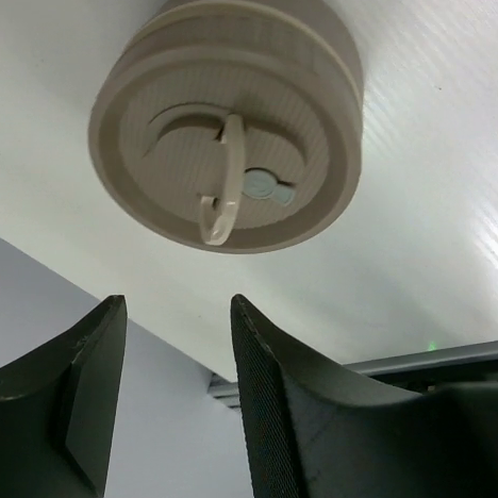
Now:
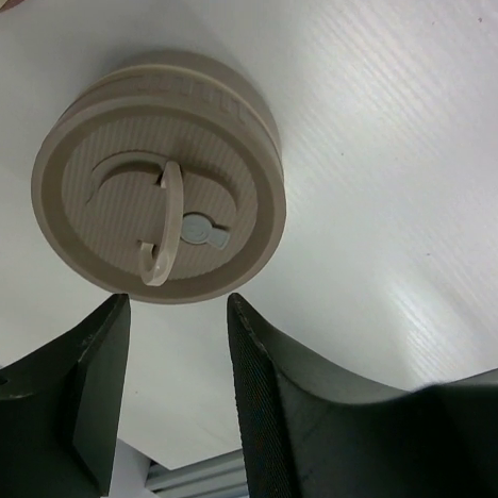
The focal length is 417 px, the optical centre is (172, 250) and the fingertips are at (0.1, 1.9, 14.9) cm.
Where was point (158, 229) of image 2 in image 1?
[217, 185]
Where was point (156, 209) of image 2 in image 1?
[217, 164]
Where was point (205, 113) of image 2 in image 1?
[273, 66]
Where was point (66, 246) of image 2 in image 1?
[126, 196]
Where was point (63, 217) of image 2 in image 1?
[122, 169]
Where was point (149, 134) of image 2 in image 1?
[210, 85]
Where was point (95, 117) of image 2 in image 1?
[151, 70]
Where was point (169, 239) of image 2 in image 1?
[228, 199]
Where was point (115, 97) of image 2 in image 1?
[172, 47]
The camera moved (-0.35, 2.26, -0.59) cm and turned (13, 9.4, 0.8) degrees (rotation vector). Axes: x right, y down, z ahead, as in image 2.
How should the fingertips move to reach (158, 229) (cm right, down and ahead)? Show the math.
Match in image 1: (217, 185)
Lens distortion: small
Corrected for the turn = (217, 185) rotated by (-13, -9.4, -0.8) degrees = (148, 280)
Disparity in y = 280 - 229 = 51 px
Pixels from centre = 280 - 250 = 30 px
Depth = (focal length * move down - pixels from centre * move ahead) / disparity = (417 * 2.26 - 30 * (-0.59)) / 51 = (942.42 - (-17.7)) / 51 = 960.12 / 51 = 18.8 cm
Right of the camera = (x - centre x) * depth / focal length = (158 - 172) * 18.8 / 417 = -0.6 cm
Down from the camera = (y - centre y) * depth / focal length = (229 - 250) * 18.8 / 417 = -0.9 cm
Offset = (right, down, depth) - fingertips = (-0.6, -0.9, 18.8) - (0.1, 1.9, 14.9) = (-0.7, -2.8, 3.9) cm
Between the fingers? no
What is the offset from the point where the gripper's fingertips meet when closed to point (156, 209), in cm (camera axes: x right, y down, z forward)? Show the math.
Match in image 1: (217, 164)
Lens distortion: small
Corrected for the turn = (217, 164) rotated by (-13, -9.4, -0.8) degrees = (147, 260)
Disparity in y = 260 - 209 = 51 px
Pixels from centre = 260 - 250 = 10 px
Depth = (focal length * move down - pixels from centre * move ahead) / disparity = (417 * 2.26 - 10 * (-0.59)) / 51 = (942.42 - (-5.9)) / 51 = 948.32 / 51 = 18.6 cm
Right of the camera = (x - centre x) * depth / focal length = (156 - 172) * 18.6 / 417 = -0.7 cm
Down from the camera = (y - centre y) * depth / focal length = (209 - 250) * 18.6 / 417 = -1.8 cm
Offset = (right, down, depth) - fingertips = (-0.7, -1.8, 18.6) - (0.1, 1.9, 14.9) = (-0.8, -3.7, 3.7) cm
Between the fingers? no
